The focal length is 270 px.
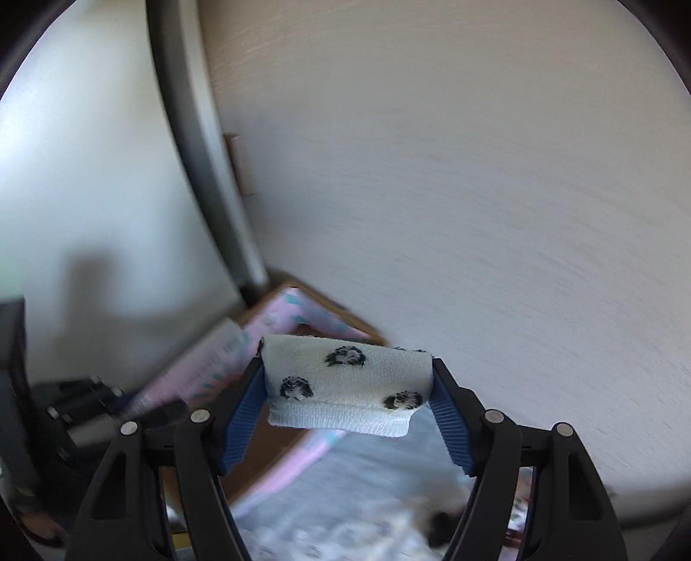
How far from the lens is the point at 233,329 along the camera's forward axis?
0.322 metres

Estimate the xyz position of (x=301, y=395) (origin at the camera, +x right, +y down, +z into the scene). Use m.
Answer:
(-0.017, 0.042, 0.100)

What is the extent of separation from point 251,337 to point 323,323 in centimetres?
10.4

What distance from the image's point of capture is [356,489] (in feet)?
0.870

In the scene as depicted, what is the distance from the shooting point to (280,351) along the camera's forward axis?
0.347ft

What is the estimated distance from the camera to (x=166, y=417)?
26.6 cm

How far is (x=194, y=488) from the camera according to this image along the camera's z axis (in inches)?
1.59

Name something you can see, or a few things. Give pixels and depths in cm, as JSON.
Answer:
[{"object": "cardboard box", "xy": [347, 319], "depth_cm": 34.0}]

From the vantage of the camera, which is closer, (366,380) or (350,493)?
(366,380)

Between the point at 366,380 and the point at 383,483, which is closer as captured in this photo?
the point at 366,380

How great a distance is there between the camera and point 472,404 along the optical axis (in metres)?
0.077

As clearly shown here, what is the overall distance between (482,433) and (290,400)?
2.90 inches

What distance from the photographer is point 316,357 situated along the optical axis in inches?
4.12

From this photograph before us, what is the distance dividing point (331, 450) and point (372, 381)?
0.880ft

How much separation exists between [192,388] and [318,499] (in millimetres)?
224

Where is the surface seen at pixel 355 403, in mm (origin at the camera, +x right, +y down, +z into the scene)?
(5, 45, 99)

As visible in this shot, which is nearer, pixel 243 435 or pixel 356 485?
pixel 243 435

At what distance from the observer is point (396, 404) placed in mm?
99
